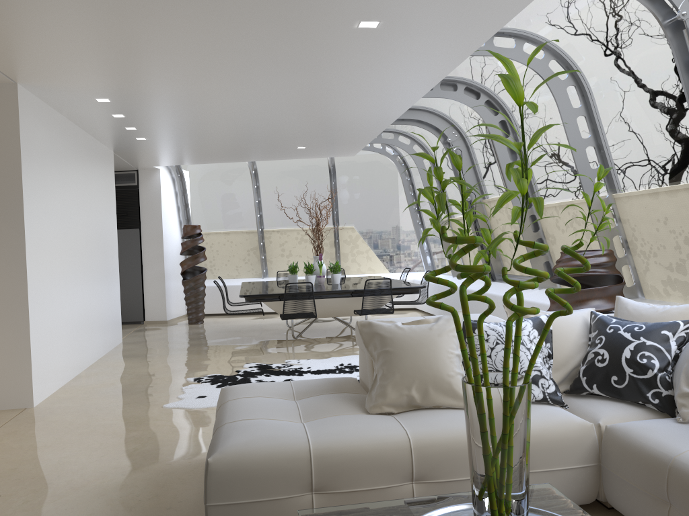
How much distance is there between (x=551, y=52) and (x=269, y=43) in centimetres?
270

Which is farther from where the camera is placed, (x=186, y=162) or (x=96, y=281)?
(x=186, y=162)

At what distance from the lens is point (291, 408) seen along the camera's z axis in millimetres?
3266

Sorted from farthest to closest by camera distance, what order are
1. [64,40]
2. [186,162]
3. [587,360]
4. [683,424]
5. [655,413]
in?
[186,162]
[64,40]
[587,360]
[655,413]
[683,424]

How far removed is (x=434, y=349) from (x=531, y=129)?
14.5ft

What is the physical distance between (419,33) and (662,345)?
8.97 feet

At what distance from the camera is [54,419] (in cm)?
494

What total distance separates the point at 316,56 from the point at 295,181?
7.08 meters

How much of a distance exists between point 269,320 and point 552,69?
7.00m

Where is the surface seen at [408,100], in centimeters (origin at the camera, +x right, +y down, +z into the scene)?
(69, -172, 650)

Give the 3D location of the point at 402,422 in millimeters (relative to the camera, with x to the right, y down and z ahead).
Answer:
(280, 803, 2901)

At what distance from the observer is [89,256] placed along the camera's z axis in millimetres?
7427

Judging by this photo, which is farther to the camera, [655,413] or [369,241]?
[369,241]

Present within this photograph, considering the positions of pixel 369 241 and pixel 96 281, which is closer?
pixel 96 281

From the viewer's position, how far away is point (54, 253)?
20.0 feet

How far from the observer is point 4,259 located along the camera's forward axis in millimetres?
5298

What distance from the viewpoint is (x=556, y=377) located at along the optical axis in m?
3.31

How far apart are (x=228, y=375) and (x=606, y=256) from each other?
3934 millimetres

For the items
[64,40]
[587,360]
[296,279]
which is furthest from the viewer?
[296,279]

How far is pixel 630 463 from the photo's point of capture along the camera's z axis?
8.59 ft

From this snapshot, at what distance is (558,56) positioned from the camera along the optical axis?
18.2 feet

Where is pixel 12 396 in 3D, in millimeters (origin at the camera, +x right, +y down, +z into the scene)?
(-2963, 1240, 5325)

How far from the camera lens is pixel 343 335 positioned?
29.2 ft
